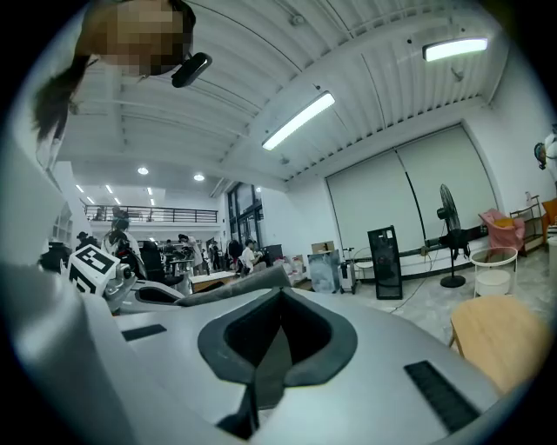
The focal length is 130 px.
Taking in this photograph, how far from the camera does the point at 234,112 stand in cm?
152.3

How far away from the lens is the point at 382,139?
205.1 centimetres

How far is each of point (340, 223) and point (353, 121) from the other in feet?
7.374

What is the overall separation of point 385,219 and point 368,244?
66.5 centimetres

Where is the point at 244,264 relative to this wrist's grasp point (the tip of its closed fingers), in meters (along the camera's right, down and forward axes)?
(-0.841, 0.898, 2.808)

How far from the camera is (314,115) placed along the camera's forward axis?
54.96 inches

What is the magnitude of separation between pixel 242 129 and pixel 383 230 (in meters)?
2.697

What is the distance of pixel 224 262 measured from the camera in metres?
6.642

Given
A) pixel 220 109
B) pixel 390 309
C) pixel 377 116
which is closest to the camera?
pixel 390 309

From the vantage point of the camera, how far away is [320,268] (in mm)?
2570

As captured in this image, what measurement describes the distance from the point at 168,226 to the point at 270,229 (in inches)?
231.62

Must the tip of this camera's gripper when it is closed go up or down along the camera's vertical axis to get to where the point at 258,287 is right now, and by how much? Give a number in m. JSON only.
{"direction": "down", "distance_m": 0.029}

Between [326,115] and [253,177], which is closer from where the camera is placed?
[326,115]

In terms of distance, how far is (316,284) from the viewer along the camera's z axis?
8.607 ft

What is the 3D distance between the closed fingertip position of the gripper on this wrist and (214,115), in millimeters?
2333

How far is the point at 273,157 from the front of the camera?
9.205ft

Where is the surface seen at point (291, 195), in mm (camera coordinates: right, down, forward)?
(347, -880, 3945)

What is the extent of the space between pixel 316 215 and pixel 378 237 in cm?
180.3

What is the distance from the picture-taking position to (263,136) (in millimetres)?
2022

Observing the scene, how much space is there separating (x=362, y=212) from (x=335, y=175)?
3.919 feet

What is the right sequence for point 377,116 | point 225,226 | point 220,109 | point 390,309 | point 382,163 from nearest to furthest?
1. point 390,309
2. point 220,109
3. point 377,116
4. point 382,163
5. point 225,226

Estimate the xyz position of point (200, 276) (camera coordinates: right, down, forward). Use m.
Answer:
(-1.304, 0.866, 1.863)

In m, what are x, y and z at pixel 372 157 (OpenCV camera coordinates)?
(2.127, -1.529, 2.475)

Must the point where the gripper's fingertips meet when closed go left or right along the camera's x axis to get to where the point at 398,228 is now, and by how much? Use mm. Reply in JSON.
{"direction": "right", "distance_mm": 2410}

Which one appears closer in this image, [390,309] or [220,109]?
[390,309]

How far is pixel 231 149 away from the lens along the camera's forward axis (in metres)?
2.229

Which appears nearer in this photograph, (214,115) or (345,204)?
(214,115)
